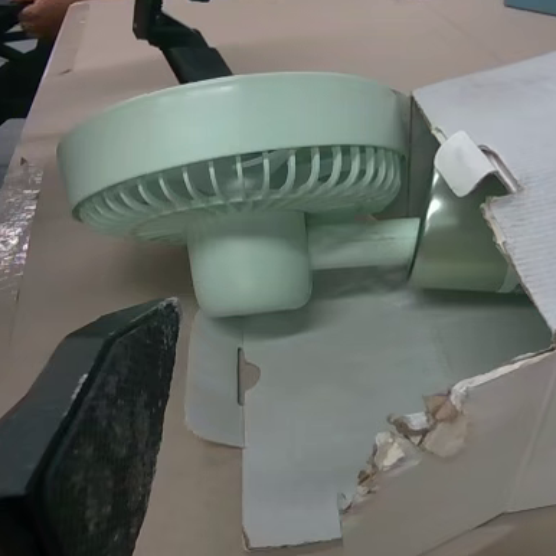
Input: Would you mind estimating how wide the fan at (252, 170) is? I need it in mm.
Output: Looks like 121 millimetres.
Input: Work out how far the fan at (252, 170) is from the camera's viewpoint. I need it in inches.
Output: Roughly 7.1 inches.
